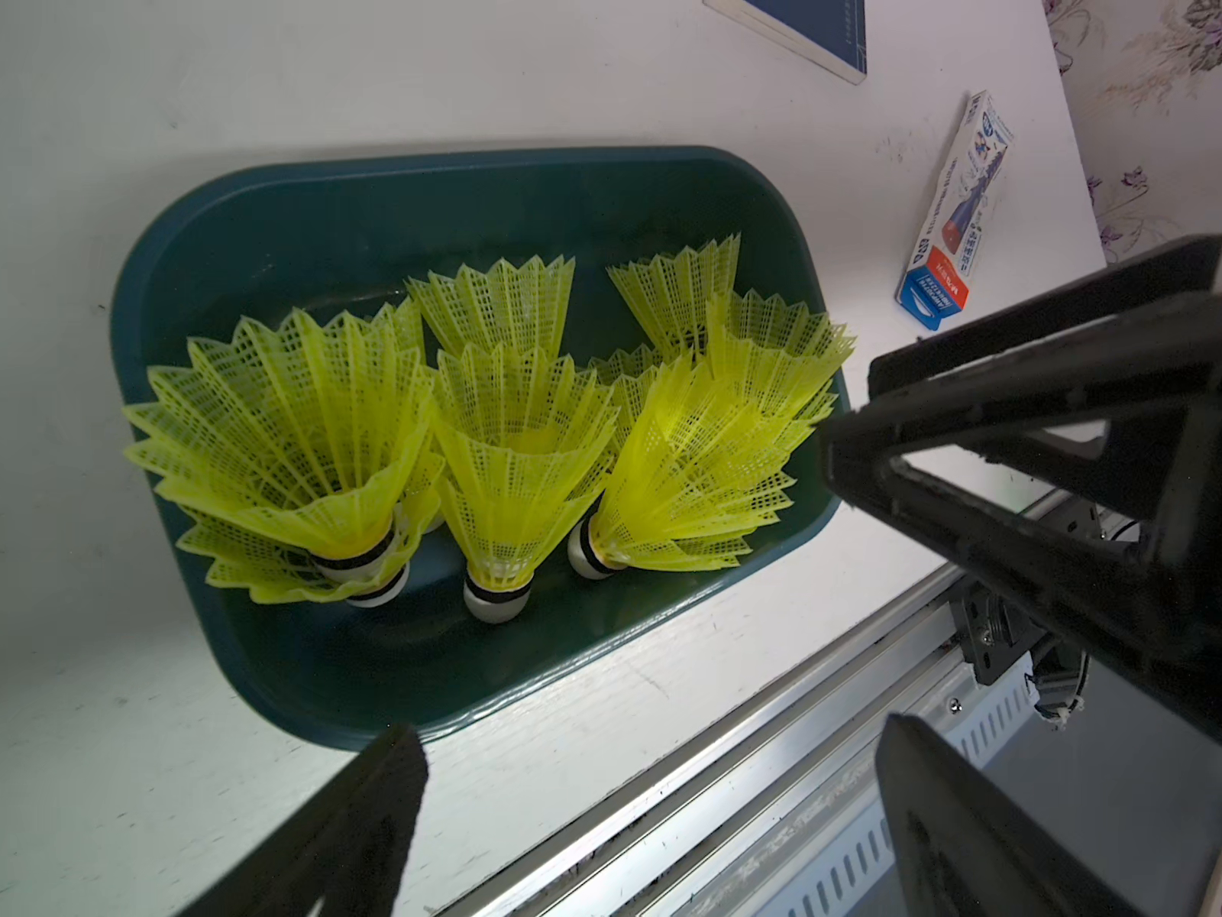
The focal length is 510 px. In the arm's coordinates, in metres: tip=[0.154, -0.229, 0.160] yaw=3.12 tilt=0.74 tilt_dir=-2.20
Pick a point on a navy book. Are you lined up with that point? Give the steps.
Navy book: at (832, 36)
Spot straight below the gripper: (518, 627)
Offset right in the picture ≈ 0.197 m
Offset up in the picture ≈ 0.335 m
Picture right, in the arm's axes = (cos(yaw), sin(yaw)) = (cos(3.12), sin(3.12)) = (-1.000, 0.022)
Picture up, in the arm's axes = (-sin(yaw), cos(yaw)) = (-0.022, -1.000)
Move = offset right × picture right + offset up × picture up = 0.197 × (-1.000, 0.022) + 0.335 × (-0.022, -1.000) = (-0.204, -0.331) m
New position = tip + move = (0.154, -0.229) + (-0.204, -0.331) = (-0.050, -0.560) m
Length of the move = √((-0.204)² + (-0.331)²) = 0.389 m
Lined up (within 0.02 m)? 0.389 ≥ 0.02, so no
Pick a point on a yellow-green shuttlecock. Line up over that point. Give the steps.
Yellow-green shuttlecock: at (527, 393)
Spot straight below the gripper: (518, 627)
Offset right in the picture ≈ -0.002 m
Offset up in the picture ≈ 0.083 m
Picture right, in the arm's axes = (cos(yaw), sin(yaw)) = (cos(3.12), sin(3.12)) = (-1.000, 0.022)
Picture up, in the arm's axes = (-sin(yaw), cos(yaw)) = (-0.022, -1.000)
Move = offset right × picture right + offset up × picture up = -0.002 × (-1.000, 0.022) + 0.083 × (-0.022, -1.000) = (0.000, -0.083) m
New position = tip + move = (0.154, -0.229) + (0.000, -0.083) = (0.154, -0.312) m
Length of the move = √(0.000² + (-0.083)²) = 0.083 m
Already lined up (within 0.02 m)? 0.083 ≥ 0.02, so no
